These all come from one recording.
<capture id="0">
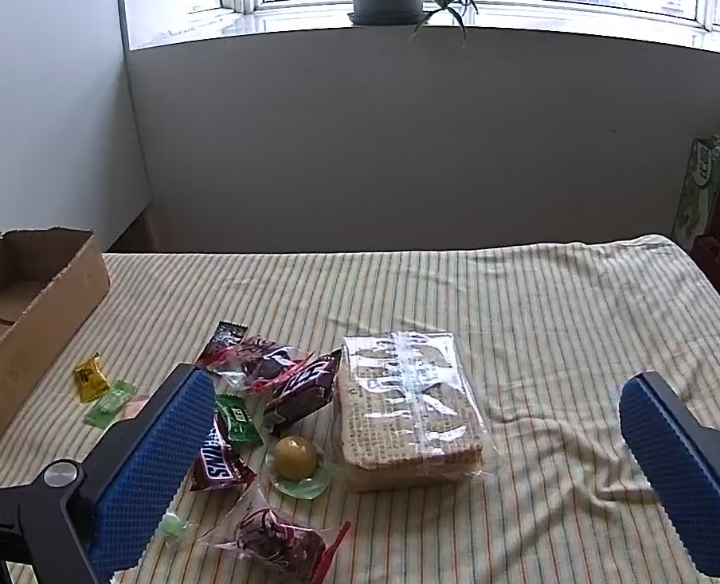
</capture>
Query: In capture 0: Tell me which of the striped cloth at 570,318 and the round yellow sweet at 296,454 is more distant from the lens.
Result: The striped cloth is deeper.
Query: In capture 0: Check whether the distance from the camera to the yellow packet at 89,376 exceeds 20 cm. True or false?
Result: true
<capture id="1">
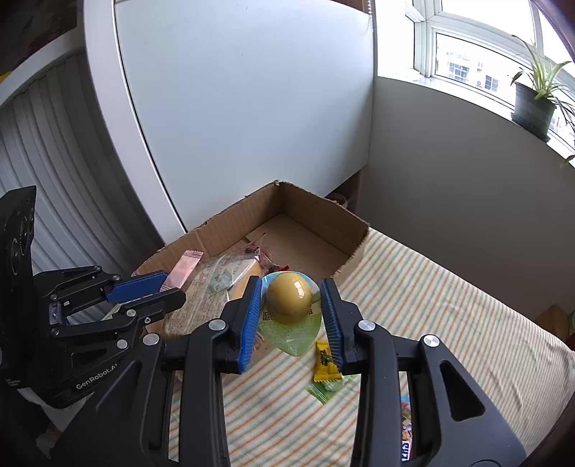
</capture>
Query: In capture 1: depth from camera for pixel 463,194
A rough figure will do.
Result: Its depth is about 50 cm.
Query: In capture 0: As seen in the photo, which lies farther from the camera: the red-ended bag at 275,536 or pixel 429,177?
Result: Pixel 429,177.
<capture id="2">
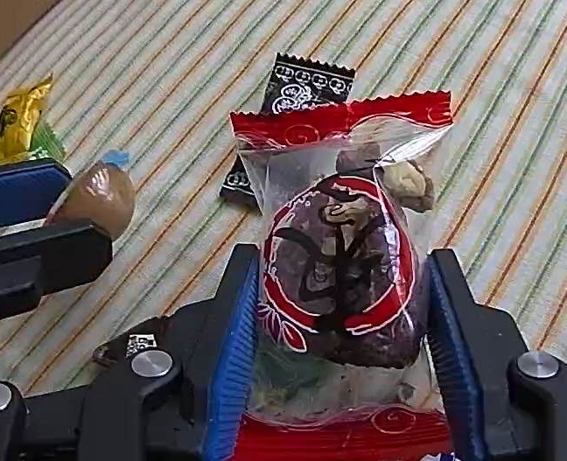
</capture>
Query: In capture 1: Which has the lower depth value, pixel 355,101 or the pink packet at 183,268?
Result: The pink packet at 183,268.
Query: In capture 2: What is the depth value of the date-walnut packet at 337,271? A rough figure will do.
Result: Estimated at 11 cm.
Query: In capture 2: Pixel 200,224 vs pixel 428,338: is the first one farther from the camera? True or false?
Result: true
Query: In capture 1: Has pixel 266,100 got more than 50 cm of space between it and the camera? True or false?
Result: false
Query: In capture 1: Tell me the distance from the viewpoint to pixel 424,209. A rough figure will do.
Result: Maybe 64 cm.
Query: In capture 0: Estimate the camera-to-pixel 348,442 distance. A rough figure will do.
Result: Roughly 27 cm from the viewpoint.
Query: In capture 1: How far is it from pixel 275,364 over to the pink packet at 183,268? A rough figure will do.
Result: Best guess: 13 cm.
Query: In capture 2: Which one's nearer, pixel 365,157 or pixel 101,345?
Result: Pixel 365,157, by the look of it.
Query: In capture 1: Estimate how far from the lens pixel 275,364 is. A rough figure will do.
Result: Approximately 20 cm.
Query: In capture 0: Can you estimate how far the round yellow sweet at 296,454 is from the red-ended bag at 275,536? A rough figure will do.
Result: Straight line: 7 cm.
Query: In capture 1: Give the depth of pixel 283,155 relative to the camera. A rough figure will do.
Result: Approximately 42 cm.
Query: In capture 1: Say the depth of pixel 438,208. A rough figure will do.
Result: The camera is 59 cm from pixel 438,208.
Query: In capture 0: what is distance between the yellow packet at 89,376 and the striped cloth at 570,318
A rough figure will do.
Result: Looks like 40 cm.
